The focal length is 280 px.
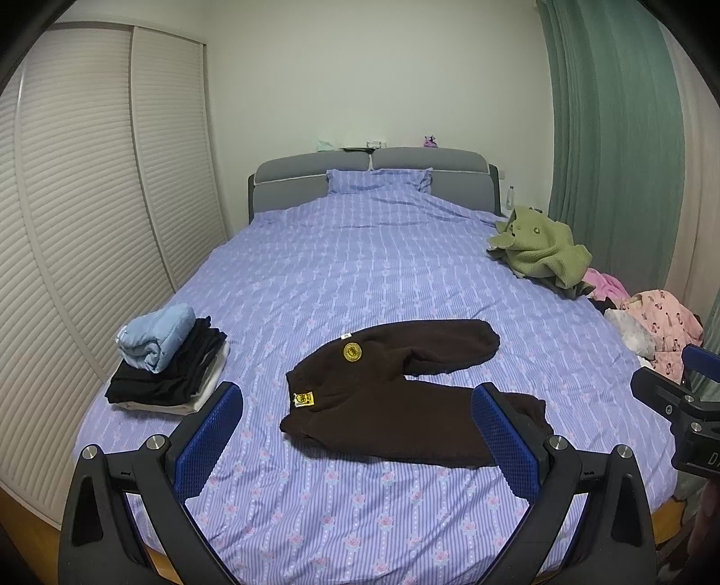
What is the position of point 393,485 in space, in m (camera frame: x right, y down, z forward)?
(0.059, 0.298, 0.392)

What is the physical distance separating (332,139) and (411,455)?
6.745 feet

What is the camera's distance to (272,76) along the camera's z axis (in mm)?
1504

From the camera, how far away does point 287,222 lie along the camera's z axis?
153.6 centimetres

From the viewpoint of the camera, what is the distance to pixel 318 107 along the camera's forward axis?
1670 mm

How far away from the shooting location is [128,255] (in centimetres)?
115.7

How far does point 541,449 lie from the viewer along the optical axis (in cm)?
6.2

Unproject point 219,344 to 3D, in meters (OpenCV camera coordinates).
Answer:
(-0.355, 0.100, 0.648)

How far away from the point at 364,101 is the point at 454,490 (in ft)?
7.194

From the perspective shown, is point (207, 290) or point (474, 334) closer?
point (474, 334)

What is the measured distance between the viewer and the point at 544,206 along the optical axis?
72.25 inches

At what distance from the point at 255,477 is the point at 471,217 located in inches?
61.28

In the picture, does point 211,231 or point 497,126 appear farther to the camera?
point 211,231

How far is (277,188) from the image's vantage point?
177.0 cm

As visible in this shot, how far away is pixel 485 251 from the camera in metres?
1.094

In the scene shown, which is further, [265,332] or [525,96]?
[525,96]

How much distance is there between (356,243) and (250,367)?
74.8cm

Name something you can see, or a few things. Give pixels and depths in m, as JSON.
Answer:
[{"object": "lilac striped bed", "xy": [360, 279], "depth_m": 0.929}, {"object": "dark brown fleece pants", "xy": [396, 387], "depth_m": 0.529}]
